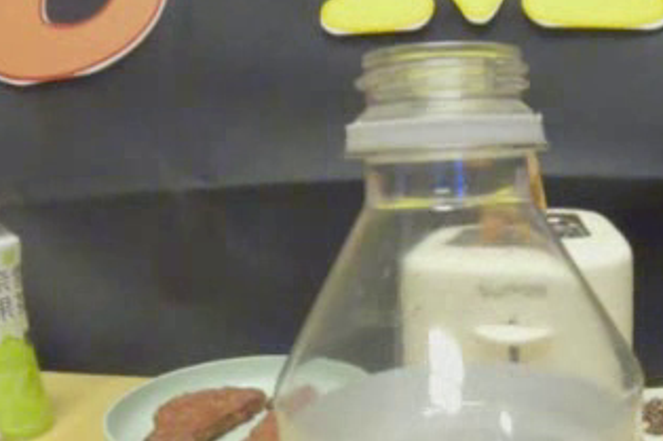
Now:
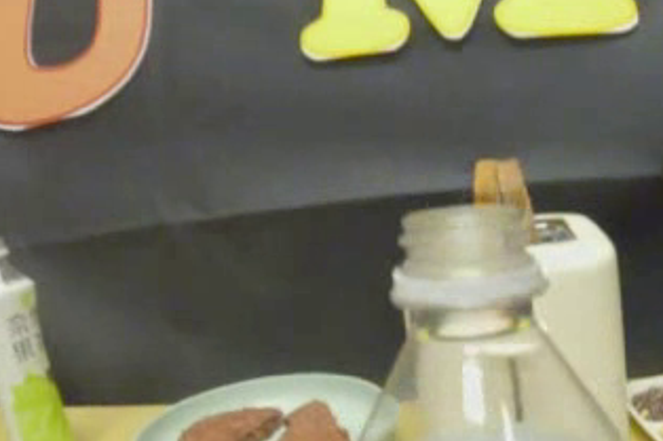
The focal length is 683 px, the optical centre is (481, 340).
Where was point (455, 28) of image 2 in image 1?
[480, 12]
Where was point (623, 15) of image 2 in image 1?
[655, 12]
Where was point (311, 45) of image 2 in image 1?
[331, 18]
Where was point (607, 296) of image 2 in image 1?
[618, 298]
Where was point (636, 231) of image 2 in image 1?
[652, 235]
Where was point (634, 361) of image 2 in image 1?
[634, 368]
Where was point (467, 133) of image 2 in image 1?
hidden
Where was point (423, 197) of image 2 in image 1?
hidden
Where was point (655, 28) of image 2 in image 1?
out of view
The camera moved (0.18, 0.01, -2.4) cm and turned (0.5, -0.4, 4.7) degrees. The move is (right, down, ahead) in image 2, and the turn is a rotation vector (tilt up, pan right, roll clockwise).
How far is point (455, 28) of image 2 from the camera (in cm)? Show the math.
Match in image 1: (480, 12)
Lens distortion: too large to triangulate
Depth ~ 60.4 cm
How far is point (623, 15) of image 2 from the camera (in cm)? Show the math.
Match in image 1: (655, 12)
Lens distortion: too large to triangulate
Depth ~ 59.0 cm
